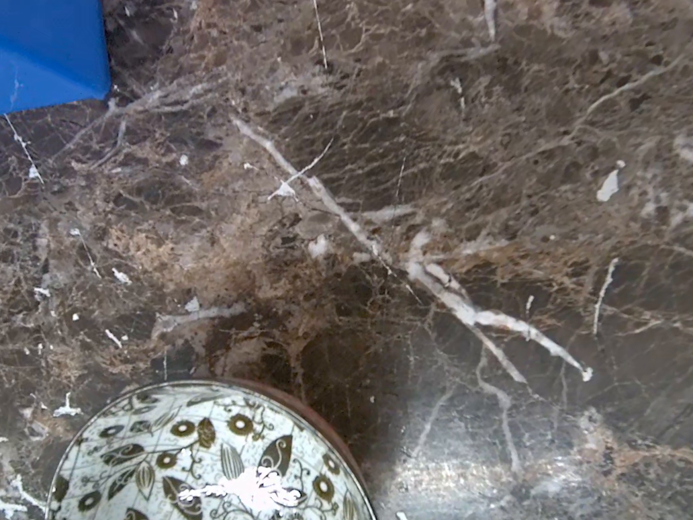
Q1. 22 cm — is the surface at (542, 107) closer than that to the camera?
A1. Yes.

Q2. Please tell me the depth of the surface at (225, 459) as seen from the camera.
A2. 19.0 cm.

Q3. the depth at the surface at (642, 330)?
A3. 16.9 cm.

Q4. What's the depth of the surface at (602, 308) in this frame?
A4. 17.1 cm.

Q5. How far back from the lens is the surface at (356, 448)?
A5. 19.0 cm.

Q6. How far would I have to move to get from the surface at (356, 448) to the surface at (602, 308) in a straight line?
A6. 11.2 cm.

